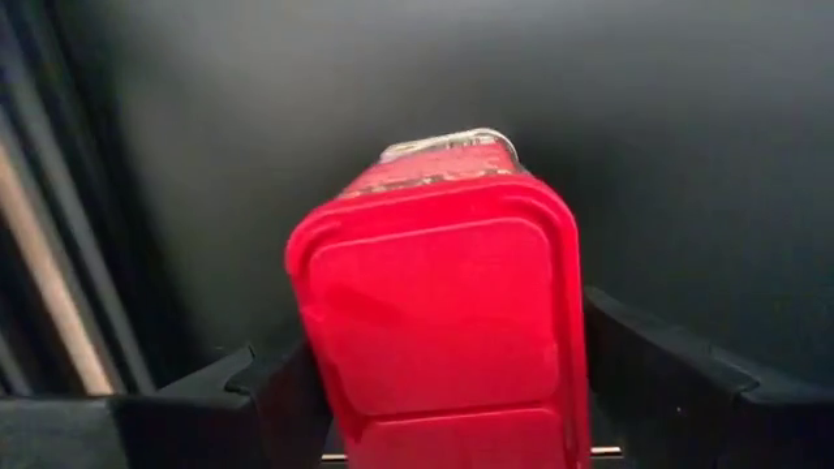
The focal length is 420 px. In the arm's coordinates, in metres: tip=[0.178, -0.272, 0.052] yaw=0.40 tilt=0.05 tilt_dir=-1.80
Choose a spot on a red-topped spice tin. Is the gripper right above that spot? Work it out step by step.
Red-topped spice tin: pixel (437, 325)
Where the gripper would land: (460, 312)
Gap right in the image ≈ -0.006 m
Gap up in the image ≈ 0.016 m, after correcting for the viewing angle (in raw pixels, the point is below the landing spot)
Image right, in the arm's axes = (cos(yaw), sin(yaw)) = (cos(0.40), sin(0.40)) = (0.921, 0.389)
Image up, in the arm's axes = (-sin(yaw), cos(yaw)) = (-0.389, 0.921)
Move = gap right * image right + gap up * image up = -0.006 * (0.921, 0.389) + 0.016 * (-0.389, 0.921) = (-0.012, 0.012) m
Goal = tip + move = (0.178, -0.272) + (-0.012, 0.012) = (0.166, -0.260) m
Distance to move = sqrt((-0.012)^2 + 0.012^2) = 0.017 m
Lined up (within 0.02 m)? 0.017 < 0.02, so yes
